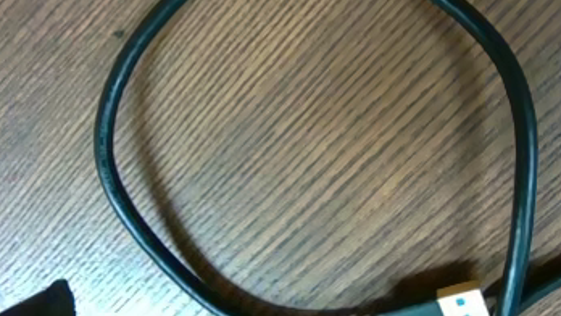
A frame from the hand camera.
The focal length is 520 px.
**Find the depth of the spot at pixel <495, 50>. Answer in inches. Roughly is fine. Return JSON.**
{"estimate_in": 5}

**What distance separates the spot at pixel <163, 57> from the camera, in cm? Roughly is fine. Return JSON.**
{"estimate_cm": 17}

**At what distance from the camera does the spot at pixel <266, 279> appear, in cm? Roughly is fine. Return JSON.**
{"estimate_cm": 17}

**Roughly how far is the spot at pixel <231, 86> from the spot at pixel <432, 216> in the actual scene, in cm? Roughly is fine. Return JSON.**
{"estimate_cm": 7}

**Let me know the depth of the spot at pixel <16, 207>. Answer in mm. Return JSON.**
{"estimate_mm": 187}

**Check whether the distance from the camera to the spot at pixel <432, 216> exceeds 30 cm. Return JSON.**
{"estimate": false}

